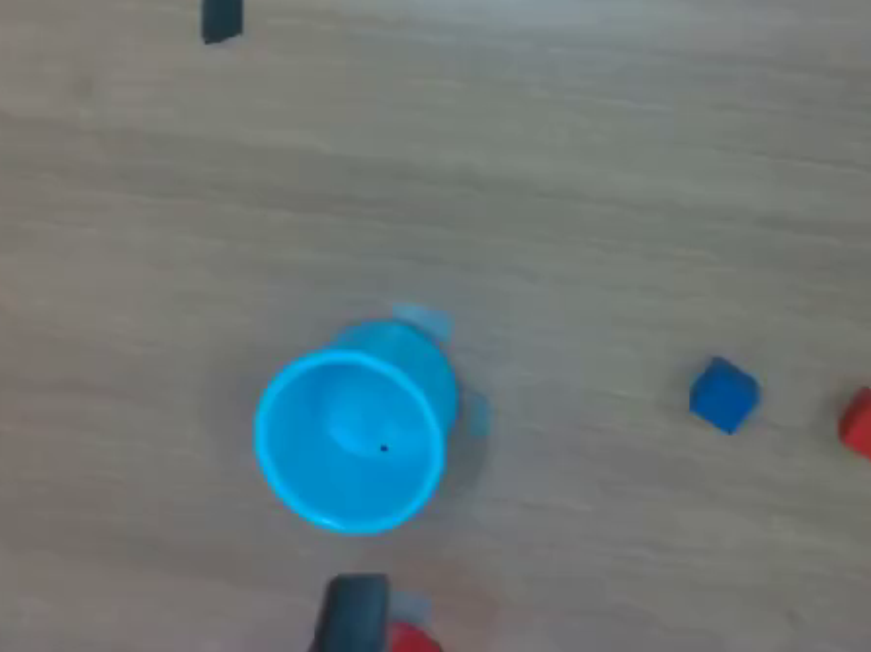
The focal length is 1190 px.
Looking at the blue cube, how wide is it (mm)? 30 millimetres.
How much jaw opening does the blue cup require (mm)? 108 millimetres.
What's the camera depth reading for the blue cup (mm)? 676 millimetres.
